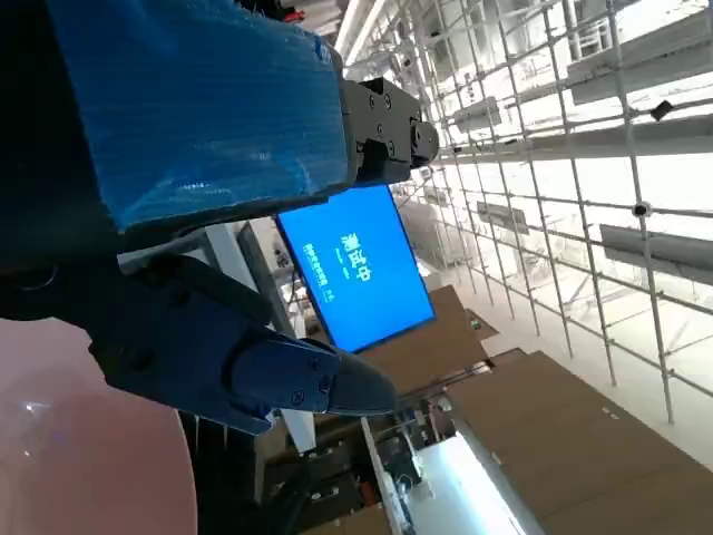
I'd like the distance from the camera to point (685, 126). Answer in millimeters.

2288 millimeters

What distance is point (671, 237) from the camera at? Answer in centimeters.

263.6 centimeters

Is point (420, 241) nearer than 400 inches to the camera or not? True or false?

true

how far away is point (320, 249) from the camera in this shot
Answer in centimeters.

123.1 centimeters

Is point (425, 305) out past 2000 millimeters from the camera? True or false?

false

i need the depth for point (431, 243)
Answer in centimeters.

567.8 centimeters

